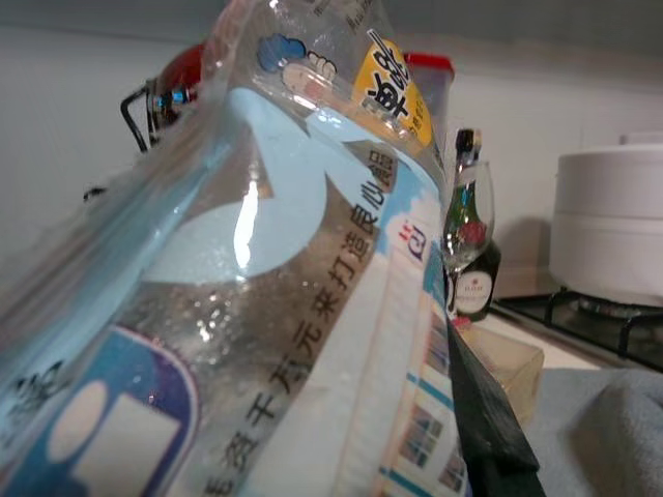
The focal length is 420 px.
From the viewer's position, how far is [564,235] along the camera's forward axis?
520mm

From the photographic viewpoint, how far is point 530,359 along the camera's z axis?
0.252 metres

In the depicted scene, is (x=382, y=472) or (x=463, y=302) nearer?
(x=382, y=472)

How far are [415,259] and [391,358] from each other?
1.7 cm

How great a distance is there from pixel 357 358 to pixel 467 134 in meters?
0.505

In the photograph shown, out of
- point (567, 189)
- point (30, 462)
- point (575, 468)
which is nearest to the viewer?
point (30, 462)

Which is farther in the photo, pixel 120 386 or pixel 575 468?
pixel 575 468

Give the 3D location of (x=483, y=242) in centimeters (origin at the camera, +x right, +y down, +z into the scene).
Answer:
(17.8, -1.0, 50.8)

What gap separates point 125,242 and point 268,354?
0.025m

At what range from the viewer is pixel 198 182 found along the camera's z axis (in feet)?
0.201

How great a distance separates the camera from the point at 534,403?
10.89 inches

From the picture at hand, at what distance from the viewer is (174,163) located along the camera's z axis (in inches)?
2.60

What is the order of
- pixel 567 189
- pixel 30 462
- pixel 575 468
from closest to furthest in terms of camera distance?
pixel 30 462 < pixel 575 468 < pixel 567 189

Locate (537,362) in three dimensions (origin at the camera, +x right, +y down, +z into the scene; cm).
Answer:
(12.3, 6.9, 25.7)

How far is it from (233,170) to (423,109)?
1.97 inches

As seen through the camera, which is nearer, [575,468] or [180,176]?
[180,176]

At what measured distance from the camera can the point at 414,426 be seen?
0.063 meters

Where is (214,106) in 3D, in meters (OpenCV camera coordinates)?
(-0.020, -0.024, 0.068)

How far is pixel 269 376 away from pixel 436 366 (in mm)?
28

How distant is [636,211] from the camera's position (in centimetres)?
46.8

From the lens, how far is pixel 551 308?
530 millimetres

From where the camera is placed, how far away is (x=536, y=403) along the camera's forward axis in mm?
286

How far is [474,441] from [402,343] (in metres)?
0.019
